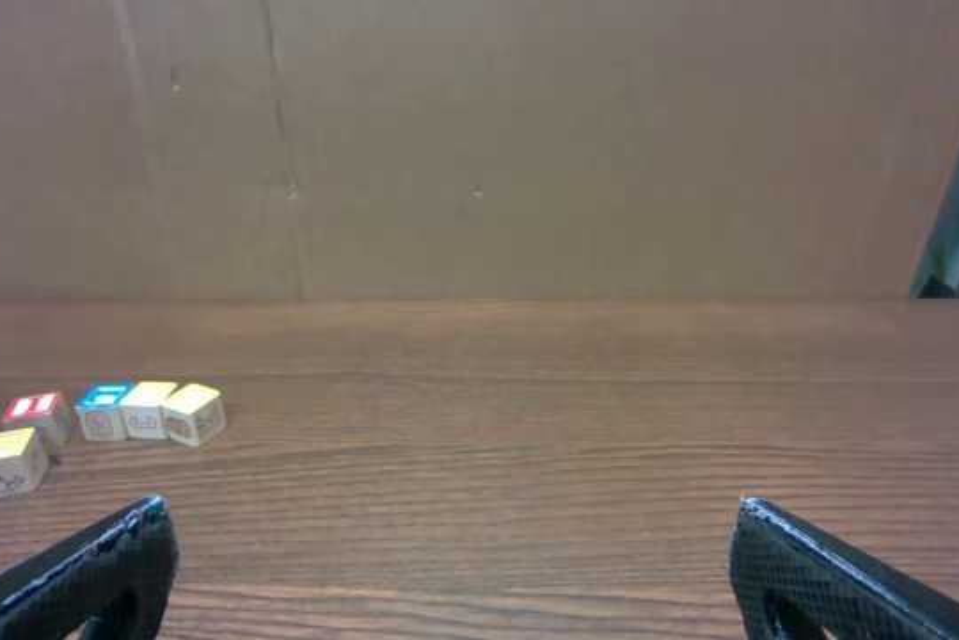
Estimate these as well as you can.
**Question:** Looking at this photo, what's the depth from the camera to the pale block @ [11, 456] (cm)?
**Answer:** 35.5cm

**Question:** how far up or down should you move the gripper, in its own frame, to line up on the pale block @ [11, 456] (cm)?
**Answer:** 15.5cm down

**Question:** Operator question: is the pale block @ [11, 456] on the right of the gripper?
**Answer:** nope

